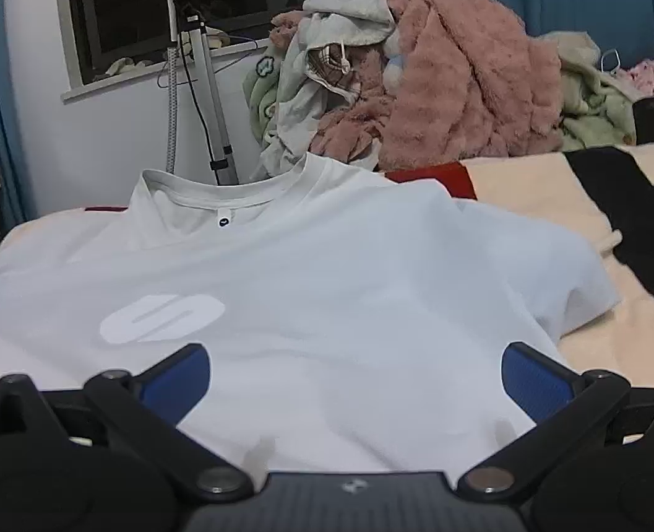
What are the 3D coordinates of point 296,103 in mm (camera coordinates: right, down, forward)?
(-80, -402, 1093)

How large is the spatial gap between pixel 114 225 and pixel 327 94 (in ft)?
2.453

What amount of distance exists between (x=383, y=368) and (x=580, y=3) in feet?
5.638

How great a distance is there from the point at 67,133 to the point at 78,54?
0.313m

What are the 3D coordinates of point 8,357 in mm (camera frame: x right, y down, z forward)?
(-249, 74, 291)

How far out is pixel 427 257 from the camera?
31.3 cm

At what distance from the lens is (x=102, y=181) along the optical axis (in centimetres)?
161.6

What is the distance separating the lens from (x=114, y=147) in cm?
156.8

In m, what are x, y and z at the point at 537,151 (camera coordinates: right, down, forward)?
(0.498, -0.269, 0.986)

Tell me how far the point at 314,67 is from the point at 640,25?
4.599 ft

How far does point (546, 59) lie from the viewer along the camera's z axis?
0.954m

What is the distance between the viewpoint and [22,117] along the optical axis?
1486mm

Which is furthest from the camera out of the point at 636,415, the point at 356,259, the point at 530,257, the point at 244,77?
the point at 244,77

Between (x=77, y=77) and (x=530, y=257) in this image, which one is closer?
(x=530, y=257)

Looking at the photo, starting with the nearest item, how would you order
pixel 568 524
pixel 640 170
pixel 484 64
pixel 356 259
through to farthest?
pixel 568 524
pixel 356 259
pixel 640 170
pixel 484 64

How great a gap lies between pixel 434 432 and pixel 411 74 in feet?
2.848

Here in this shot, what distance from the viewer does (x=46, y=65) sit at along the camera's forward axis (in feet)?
4.659

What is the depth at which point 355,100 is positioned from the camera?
1046 mm

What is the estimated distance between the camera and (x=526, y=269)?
0.888 ft

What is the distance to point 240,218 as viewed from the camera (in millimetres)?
467

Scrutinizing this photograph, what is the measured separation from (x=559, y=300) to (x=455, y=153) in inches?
28.04

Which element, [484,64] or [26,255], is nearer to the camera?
[26,255]

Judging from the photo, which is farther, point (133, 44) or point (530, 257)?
point (133, 44)
